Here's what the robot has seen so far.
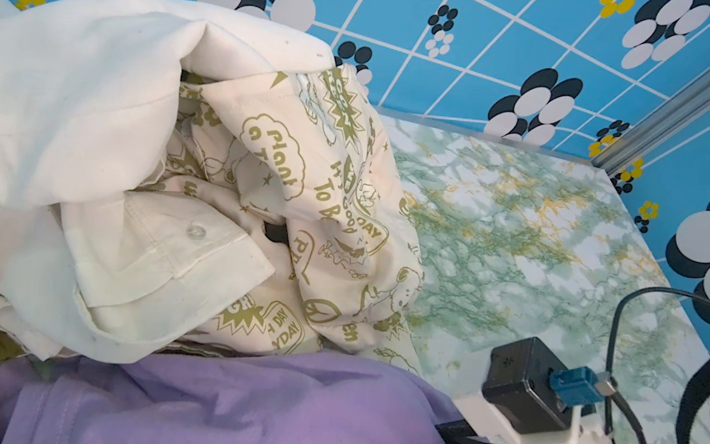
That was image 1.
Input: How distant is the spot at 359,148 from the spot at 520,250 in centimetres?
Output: Somewhere around 37.6 centimeters.
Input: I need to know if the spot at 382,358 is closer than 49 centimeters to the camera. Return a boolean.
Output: true
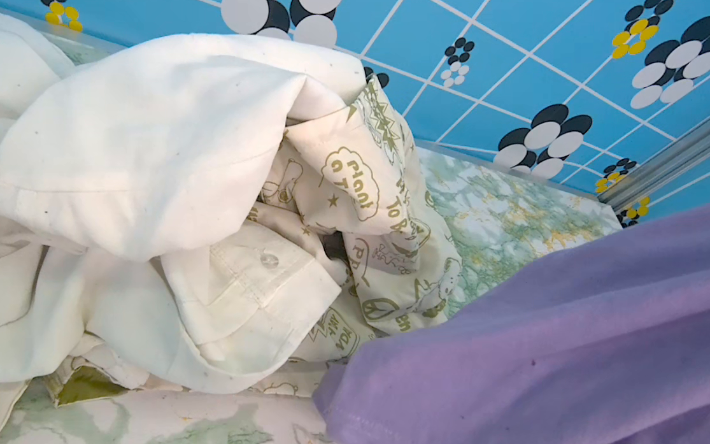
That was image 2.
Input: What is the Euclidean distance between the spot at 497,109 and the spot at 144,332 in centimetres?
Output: I get 61.8 centimeters.
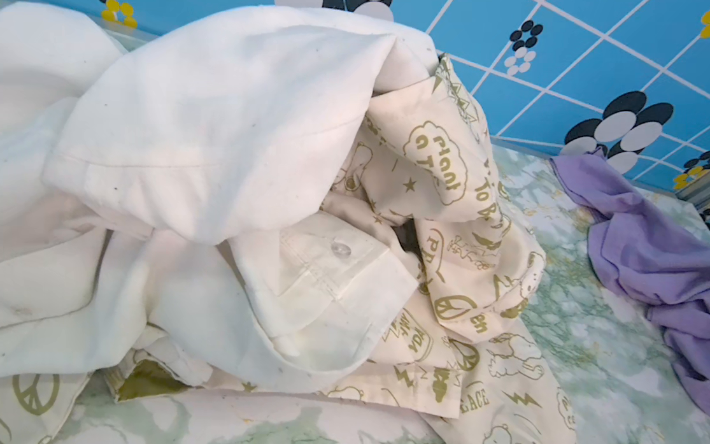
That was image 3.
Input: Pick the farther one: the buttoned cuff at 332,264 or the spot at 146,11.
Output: The spot at 146,11 is further away.
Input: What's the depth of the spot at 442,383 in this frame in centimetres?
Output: Approximately 33.5 centimeters.
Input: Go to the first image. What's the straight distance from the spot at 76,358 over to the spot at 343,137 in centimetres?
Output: That's roughly 22.7 centimeters.
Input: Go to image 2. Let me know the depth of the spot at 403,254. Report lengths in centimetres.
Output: 32.1 centimeters, roughly.
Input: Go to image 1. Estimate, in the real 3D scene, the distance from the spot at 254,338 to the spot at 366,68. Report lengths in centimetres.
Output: Looks like 43.1 centimeters.
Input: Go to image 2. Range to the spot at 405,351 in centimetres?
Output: Close to 23.7 centimeters.
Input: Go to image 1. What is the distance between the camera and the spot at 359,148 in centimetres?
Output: 32.5 centimeters, roughly.
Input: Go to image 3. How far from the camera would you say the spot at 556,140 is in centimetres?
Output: It's about 72.9 centimeters away.
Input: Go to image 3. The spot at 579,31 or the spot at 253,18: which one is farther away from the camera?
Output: The spot at 579,31, I'd say.
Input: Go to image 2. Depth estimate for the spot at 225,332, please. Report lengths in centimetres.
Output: It's 23.5 centimeters away.
